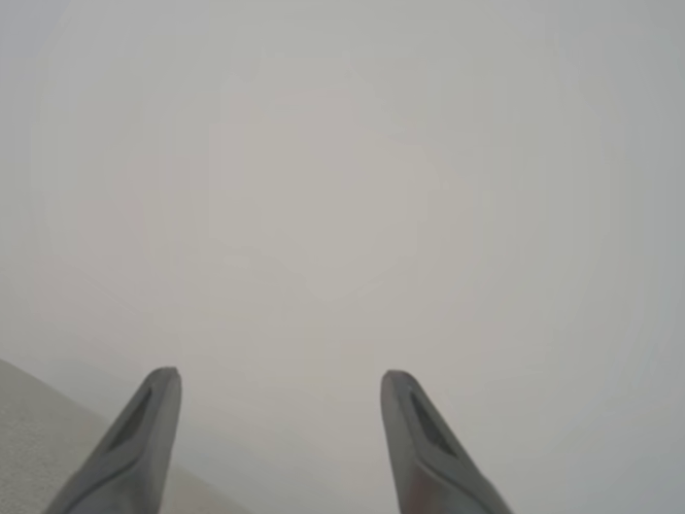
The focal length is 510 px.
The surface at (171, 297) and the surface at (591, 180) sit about 45.7 cm from each other.
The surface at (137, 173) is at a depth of 59.4 cm.
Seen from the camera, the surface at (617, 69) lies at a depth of 41.7 cm.
